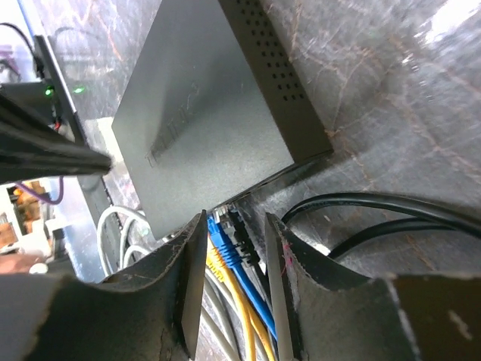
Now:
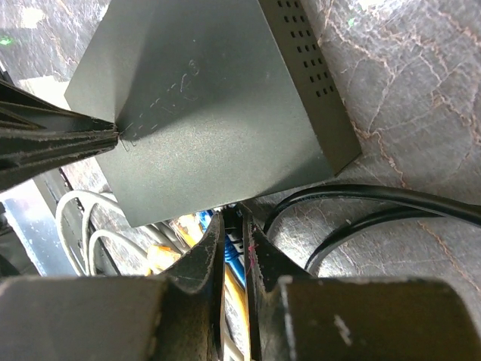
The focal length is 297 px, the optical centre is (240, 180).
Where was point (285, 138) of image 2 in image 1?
[256, 134]
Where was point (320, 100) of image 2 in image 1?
[287, 103]
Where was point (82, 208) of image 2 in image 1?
[121, 228]
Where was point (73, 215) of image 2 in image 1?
[114, 235]
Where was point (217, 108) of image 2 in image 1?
[210, 116]
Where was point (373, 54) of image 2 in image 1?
[329, 65]
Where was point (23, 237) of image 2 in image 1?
[75, 260]
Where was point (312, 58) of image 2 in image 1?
[282, 72]
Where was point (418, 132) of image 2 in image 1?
[370, 126]
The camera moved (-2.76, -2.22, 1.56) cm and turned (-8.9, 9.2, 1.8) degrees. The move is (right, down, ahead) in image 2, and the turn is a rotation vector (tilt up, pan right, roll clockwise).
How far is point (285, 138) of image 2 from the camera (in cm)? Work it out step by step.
Same point in image 1: (256, 134)
Lens distortion: small
Corrected for the turn = (256, 134) rotated by (8.9, -9.2, -1.8) degrees = (206, 85)
Disparity in x = 206 - 285 = -79 px
Pixels from centre = 206 - 240 = -34 px
Depth = (focal length * move right - pixels from centre * move ahead) / disparity = (297 * (-2.76) - (-34) * 1.56) / (-79) = (-819.72 - (-53.04)) / (-79) = -766.68 / (-79) = 9.7 cm
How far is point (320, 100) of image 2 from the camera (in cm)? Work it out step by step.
Same point in image 1: (287, 103)
Lens distortion: small
Corrected for the turn = (287, 103) rotated by (8.9, -9.2, -1.8) degrees = (237, 52)
Disparity in x = 237 - 320 = -83 px
Pixels from centre = 237 - 240 = -3 px
Depth = (focal length * move right - pixels from centre * move ahead) / disparity = (297 * (-2.76) - (-3) * 1.56) / (-83) = (-819.72 - (-4.68)) / (-83) = -815.04 / (-83) = 9.8 cm
